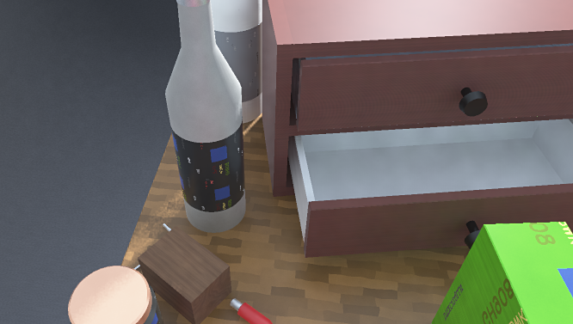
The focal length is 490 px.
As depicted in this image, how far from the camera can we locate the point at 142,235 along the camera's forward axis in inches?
22.93

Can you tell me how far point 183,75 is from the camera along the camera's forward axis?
1.465 feet

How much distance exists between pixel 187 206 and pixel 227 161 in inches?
4.04

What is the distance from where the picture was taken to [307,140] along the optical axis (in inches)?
25.65

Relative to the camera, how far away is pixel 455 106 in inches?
21.50

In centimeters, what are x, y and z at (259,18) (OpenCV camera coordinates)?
(-3.5, -18.7, 63.3)

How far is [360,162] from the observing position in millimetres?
656

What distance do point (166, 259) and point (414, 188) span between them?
0.320 meters

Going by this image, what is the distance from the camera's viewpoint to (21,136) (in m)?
1.768

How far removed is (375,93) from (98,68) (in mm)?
1848

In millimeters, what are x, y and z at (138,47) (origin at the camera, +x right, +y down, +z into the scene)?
(-679, -527, 2211)

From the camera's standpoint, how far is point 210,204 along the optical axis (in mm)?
550

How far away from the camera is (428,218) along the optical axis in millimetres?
523

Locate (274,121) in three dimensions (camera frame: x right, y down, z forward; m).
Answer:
(-0.013, -0.045, 0.545)

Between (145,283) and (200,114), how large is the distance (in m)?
0.162

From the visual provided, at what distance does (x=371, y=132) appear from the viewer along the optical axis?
0.656m
